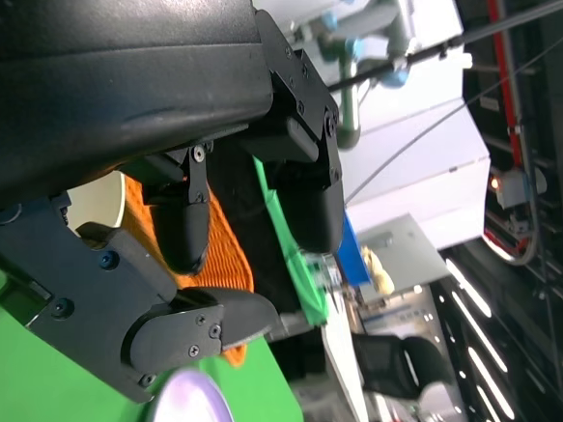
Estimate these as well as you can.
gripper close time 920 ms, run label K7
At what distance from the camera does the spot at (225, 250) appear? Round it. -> 0.6m
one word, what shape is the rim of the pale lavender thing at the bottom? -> Round
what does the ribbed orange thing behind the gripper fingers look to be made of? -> Fabric, maybe knitted
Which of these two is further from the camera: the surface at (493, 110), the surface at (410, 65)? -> the surface at (493, 110)
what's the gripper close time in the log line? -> 920 ms
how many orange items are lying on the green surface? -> There is one orange item on it.
